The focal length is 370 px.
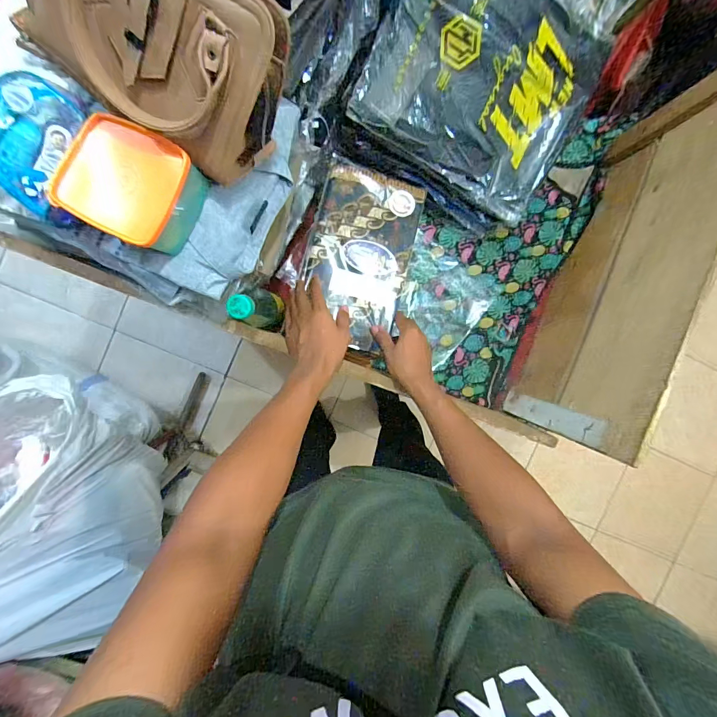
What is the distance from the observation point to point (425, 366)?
541mm

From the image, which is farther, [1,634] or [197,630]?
[1,634]

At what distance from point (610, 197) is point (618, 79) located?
13.03 inches

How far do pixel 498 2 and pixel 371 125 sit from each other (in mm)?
246

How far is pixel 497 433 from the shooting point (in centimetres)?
59.5

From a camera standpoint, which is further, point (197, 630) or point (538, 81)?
point (538, 81)

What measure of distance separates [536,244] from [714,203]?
11.44 inches

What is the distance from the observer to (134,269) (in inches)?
17.85

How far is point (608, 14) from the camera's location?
607 millimetres

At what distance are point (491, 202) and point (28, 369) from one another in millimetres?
1192

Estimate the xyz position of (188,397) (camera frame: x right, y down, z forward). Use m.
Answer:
(-0.584, 0.135, 1.264)

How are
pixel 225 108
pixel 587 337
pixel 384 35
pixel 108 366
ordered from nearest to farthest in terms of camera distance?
pixel 225 108
pixel 384 35
pixel 587 337
pixel 108 366

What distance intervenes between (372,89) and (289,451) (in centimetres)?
54.7

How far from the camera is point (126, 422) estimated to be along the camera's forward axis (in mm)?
951

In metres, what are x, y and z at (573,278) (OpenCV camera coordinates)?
(0.416, -0.155, 0.709)

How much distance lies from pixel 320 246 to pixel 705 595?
0.625 meters

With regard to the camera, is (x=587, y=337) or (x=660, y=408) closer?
(x=660, y=408)

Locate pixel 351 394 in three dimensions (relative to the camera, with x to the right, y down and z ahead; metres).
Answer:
(-0.026, 0.129, 1.324)

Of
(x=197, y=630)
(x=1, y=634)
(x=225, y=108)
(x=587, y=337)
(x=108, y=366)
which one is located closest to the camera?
(x=197, y=630)

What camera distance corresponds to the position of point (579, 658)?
20.4 cm

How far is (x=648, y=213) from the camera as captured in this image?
591 millimetres

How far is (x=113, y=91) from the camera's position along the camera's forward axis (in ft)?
1.204

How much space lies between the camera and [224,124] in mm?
367
